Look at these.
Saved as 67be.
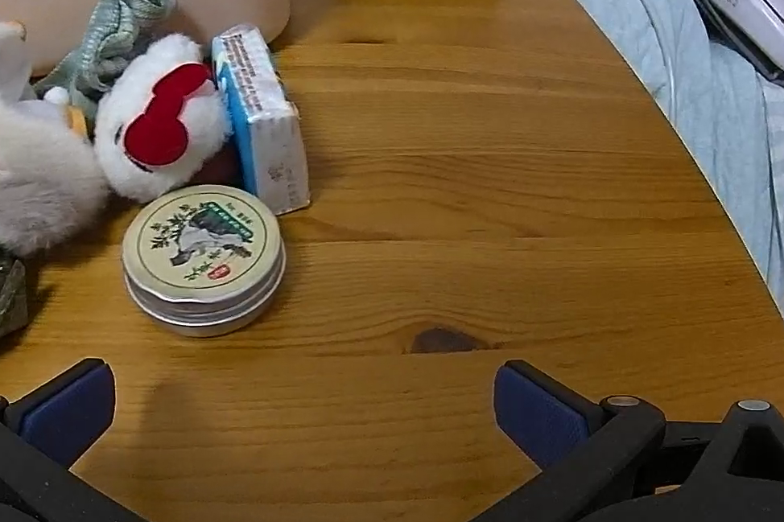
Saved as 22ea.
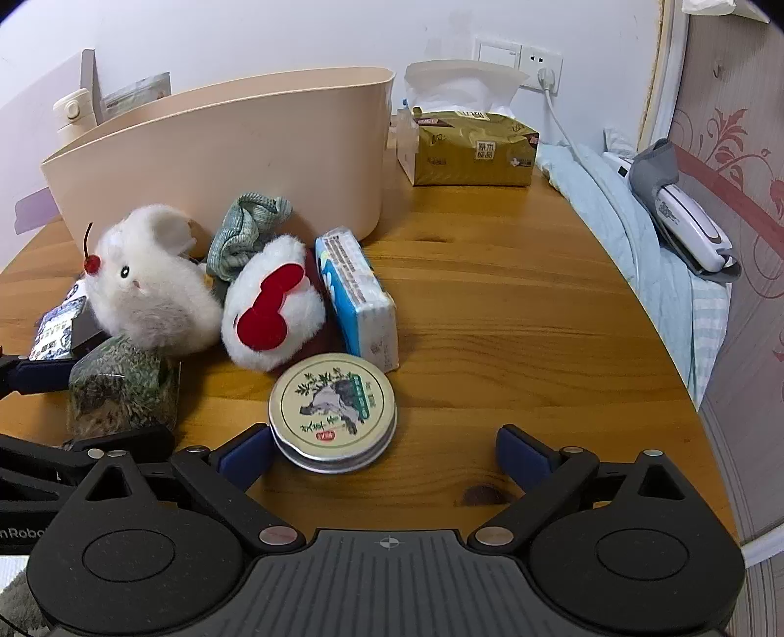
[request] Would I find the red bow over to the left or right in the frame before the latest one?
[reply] Left
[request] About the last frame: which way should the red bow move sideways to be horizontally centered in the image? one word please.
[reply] Right
